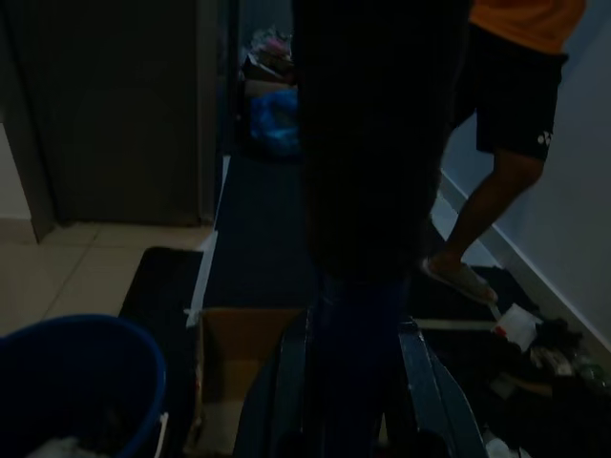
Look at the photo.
| pixel [530, 290] distance from viewpoint | 1311 mm. |
| greater camera distance (pixel [142, 290], pixel [324, 293]) | Pixel [142, 290]. |
| excess range of pixel [201, 164] relative to pixel [286, 405] | 1161 mm. |
| pixel [529, 45] z distance from camera | 1003 mm. |
| pixel [529, 45] ↔ pixel [140, 294] distance | 1221 mm. |
